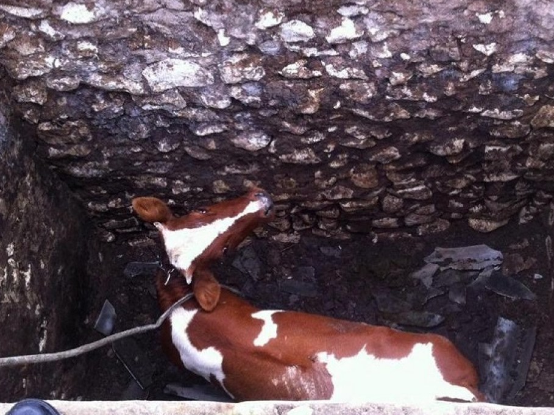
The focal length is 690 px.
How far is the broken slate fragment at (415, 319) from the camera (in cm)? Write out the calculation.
Edges: (393, 317), (443, 320)
Real size ≈ 27.0 cm
Apparent size = √((443 - 393)² + (320 - 317)²) = 50 px
Depth = focal length × real size / apparent size = 690 × 27.0 / 50 = 372.6 cm
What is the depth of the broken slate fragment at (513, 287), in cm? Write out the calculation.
Edges: (488, 276), (534, 299)
Real size ≈ 28.4 cm
Apparent size = √((534 - 488)² + (299 - 276)²) = 51 px
Depth = focal length × real size / apparent size = 690 × 28.4 / 51 = 384.2 cm
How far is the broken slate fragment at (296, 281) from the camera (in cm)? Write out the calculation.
Edges: (279, 281), (316, 281)
Real size ≈ 20.8 cm
Apparent size = 316 - 279 = 37 px
Depth = focal length × real size / apparent size = 690 × 20.8 / 37 = 387.9 cm
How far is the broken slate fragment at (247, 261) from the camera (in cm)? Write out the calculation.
Edges: (235, 256), (261, 274)
Real size ≈ 17.9 cm
Apparent size = √((261 - 235)² + (274 - 256)²) = 32 px
Depth = focal length × real size / apparent size = 690 × 17.9 / 32 = 386.0 cm
